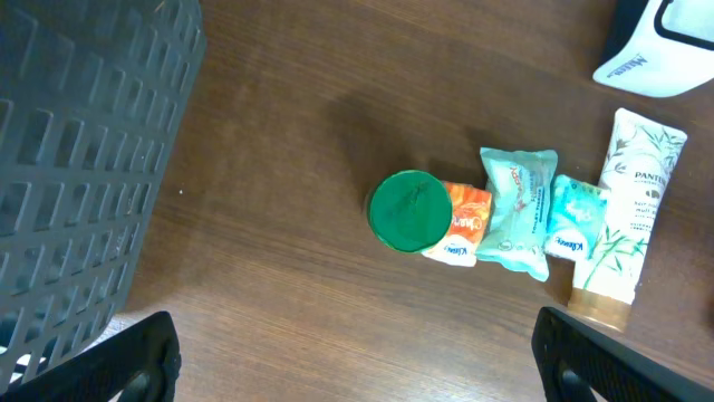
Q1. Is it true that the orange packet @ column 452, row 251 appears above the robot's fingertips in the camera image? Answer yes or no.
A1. Yes.

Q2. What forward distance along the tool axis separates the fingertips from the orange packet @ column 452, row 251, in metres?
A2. 0.217 metres more.

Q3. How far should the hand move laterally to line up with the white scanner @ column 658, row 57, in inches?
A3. Looks like 10.5 inches to the right.

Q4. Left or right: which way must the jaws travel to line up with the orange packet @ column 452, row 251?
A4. That's right.

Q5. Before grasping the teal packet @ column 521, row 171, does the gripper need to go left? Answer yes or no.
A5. No.

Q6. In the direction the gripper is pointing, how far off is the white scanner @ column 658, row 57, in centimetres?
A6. Around 27.1 centimetres forward.

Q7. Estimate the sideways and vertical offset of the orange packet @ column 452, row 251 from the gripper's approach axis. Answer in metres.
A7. Shift 0.089 metres to the right and 0.121 metres down.

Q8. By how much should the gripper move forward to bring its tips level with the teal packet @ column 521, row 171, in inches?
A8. Still 9.6 inches.

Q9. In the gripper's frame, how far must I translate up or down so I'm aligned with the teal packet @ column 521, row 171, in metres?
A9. The up/down move of the end effector in its own frame that lines it up with the teal packet @ column 521, row 171 is 0.051 metres down.

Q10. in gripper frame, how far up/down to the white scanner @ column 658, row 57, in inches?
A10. The gripper's vertical error to the white scanner @ column 658, row 57, expressed in its own frame, is 1.9 inches up.

